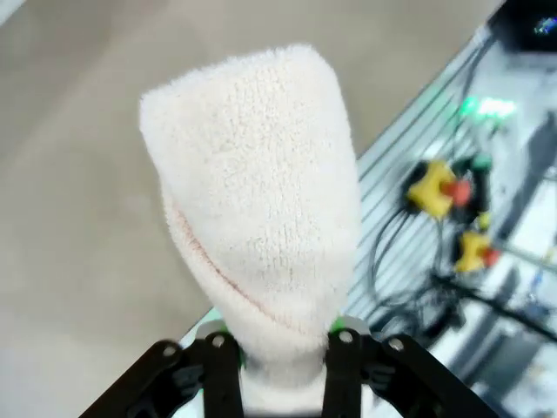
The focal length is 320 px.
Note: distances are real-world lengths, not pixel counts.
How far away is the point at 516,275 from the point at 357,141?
777 mm

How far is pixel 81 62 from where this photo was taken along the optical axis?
0.186 m

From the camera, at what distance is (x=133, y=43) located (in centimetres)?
19.8

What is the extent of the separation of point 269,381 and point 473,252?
2.056 ft

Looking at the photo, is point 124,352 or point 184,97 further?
point 124,352

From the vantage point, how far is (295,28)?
243mm

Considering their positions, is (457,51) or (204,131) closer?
(204,131)

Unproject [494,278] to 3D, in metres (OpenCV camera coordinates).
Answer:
(0.559, 0.166, 0.669)

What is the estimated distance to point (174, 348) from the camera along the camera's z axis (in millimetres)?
95

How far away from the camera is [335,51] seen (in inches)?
10.33

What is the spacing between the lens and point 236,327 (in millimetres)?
101

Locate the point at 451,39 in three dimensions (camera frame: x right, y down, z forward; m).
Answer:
(0.218, -0.219, 0.313)

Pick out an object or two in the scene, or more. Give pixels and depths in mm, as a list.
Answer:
- towel [257, 199]: 84 mm

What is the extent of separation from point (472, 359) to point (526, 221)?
0.424 metres

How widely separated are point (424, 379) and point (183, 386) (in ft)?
0.257

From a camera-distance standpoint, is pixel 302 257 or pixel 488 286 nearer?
pixel 302 257

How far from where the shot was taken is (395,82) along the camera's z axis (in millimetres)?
295

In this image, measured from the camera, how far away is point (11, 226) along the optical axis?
194 mm
